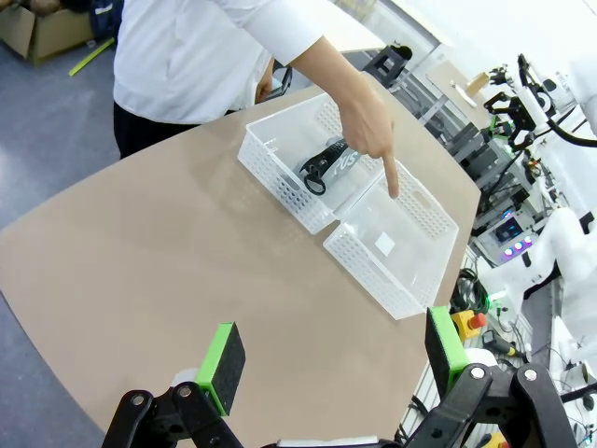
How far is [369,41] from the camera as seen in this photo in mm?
1340

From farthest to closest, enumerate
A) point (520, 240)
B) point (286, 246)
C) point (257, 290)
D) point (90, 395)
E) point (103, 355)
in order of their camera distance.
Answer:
1. point (520, 240)
2. point (286, 246)
3. point (257, 290)
4. point (103, 355)
5. point (90, 395)

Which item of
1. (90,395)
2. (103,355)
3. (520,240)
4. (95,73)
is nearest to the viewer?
(90,395)

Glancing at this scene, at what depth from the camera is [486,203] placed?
260.6 cm

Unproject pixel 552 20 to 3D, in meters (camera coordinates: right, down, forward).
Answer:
(2.541, -2.110, 2.212)

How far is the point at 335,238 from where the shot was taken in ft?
1.787

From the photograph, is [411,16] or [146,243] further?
[411,16]

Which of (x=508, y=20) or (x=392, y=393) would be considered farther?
(x=508, y=20)

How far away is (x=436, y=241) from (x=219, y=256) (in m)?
0.505

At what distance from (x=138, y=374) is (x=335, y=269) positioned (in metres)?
0.350

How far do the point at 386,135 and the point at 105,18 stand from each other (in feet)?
6.798

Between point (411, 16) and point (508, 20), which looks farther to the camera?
point (411, 16)

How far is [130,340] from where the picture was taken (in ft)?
1.147

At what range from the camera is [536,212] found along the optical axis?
2.439 m

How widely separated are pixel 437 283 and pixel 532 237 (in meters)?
2.383

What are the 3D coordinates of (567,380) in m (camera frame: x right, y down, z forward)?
(0.936, 0.525, 0.829)

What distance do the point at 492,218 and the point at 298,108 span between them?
8.149 ft

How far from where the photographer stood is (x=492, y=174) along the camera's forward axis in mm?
2285

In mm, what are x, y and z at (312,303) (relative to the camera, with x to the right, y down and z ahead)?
(18, 112, 505)

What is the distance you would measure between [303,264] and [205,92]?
14.24 inches

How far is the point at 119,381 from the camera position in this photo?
319 mm

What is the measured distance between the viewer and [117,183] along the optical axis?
440 millimetres

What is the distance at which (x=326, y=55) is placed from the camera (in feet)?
1.329
